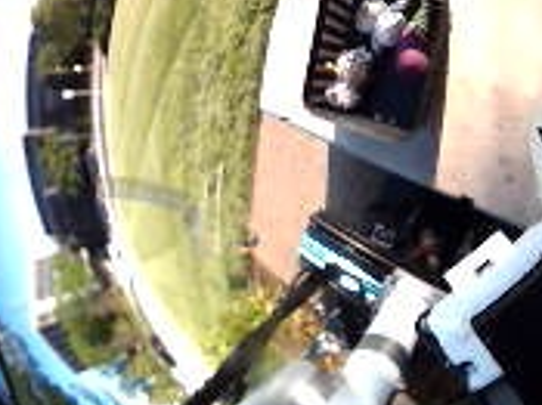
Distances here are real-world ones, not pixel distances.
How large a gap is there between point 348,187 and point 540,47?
1.140 meters

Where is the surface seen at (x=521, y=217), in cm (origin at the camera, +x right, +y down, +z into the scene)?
(55.5, 8.0, 34.6)

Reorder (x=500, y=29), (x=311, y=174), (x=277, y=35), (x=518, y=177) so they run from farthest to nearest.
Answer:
1. (x=311, y=174)
2. (x=277, y=35)
3. (x=518, y=177)
4. (x=500, y=29)

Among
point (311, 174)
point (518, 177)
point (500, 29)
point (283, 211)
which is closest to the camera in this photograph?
point (500, 29)

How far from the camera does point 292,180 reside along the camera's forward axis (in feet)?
5.364

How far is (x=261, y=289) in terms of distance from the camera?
2.410 metres

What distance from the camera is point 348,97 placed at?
505 mm

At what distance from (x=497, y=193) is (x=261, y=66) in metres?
1.580

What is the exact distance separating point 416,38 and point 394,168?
336mm

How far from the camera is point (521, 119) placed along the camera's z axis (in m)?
0.275

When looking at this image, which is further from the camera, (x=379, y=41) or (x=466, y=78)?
(x=379, y=41)

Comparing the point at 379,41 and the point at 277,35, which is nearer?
the point at 379,41

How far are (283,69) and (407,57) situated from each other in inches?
18.48

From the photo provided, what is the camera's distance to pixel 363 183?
121.3 centimetres

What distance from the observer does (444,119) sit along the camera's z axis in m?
0.406

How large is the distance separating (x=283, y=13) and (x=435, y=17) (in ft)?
1.702

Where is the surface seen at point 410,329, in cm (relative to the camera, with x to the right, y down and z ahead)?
(23.4, 25.4, 37.3)

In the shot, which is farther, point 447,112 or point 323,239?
point 323,239

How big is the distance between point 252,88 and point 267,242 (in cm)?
128.4

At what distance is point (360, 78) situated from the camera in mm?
476

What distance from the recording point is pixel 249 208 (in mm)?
2164

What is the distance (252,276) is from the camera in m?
2.582

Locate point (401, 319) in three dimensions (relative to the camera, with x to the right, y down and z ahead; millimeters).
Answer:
(224, 238, 390)
